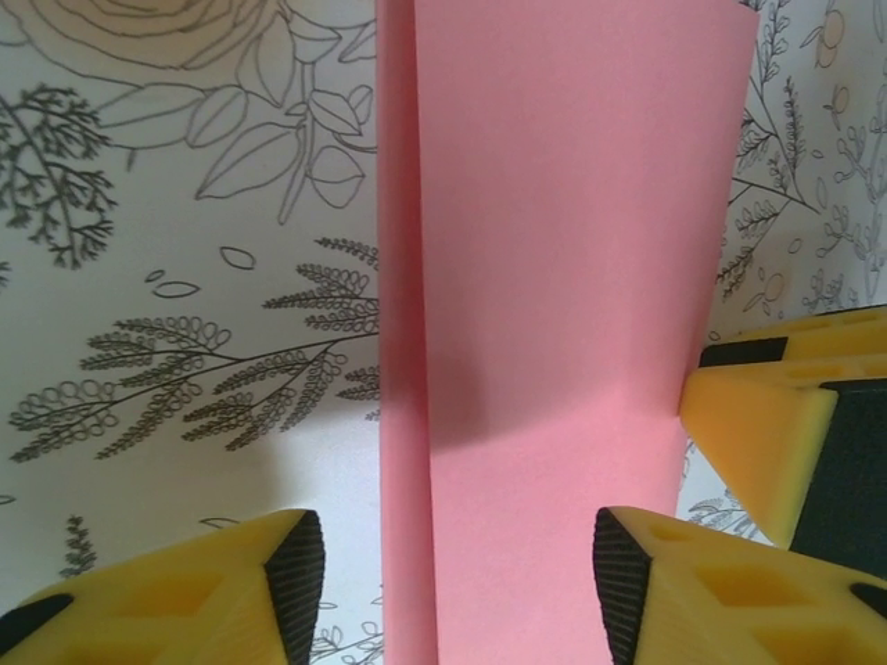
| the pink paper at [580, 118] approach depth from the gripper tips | 44 millimetres |
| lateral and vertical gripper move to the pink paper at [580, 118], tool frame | right 24 millimetres / up 64 millimetres |
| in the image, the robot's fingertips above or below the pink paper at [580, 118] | below |
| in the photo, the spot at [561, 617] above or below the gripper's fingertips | below |
